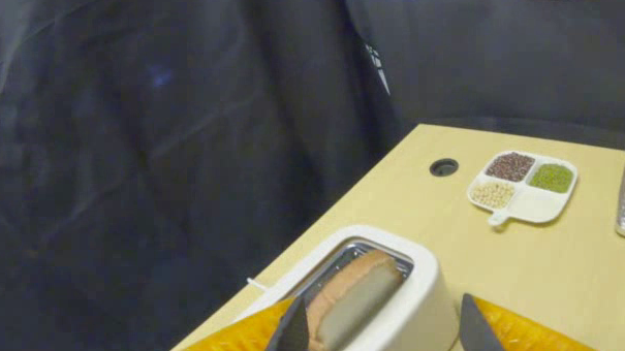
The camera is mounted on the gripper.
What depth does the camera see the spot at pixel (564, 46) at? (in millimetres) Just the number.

455

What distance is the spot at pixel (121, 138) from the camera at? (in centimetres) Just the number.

60.3

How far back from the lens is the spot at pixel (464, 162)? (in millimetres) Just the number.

577

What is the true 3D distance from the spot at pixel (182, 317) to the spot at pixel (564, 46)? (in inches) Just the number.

43.1

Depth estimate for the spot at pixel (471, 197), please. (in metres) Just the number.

0.489

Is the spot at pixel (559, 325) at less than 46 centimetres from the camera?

yes

